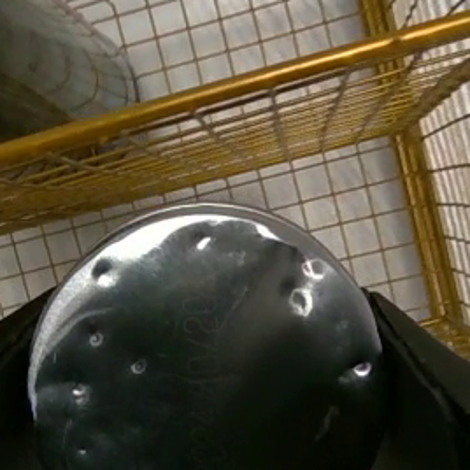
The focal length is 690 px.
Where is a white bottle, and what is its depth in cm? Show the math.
Location: (206, 386)
Edge pixels: (28, 386), (384, 386)
Apparent size = 384 - 28 = 356 px
Real size ~ 5.6 cm
Distance from the camera = focal length * real size / apparent size = 690 * 5.6 / 356 = 10.9 cm
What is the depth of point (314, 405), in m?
0.107
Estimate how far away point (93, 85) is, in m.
0.201
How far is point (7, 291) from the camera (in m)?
0.317
